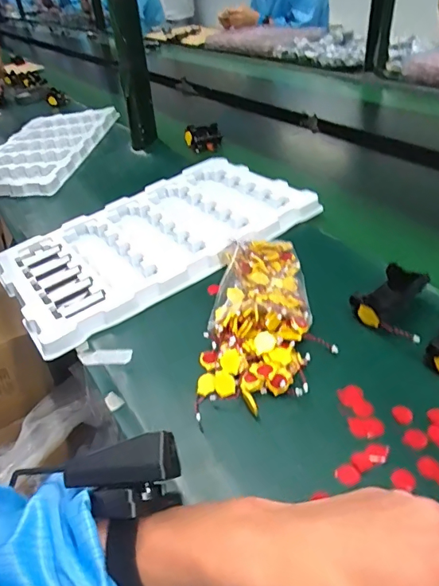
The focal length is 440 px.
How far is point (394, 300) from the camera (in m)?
0.44
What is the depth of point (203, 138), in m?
0.90
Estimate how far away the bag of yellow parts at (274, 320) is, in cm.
48.2
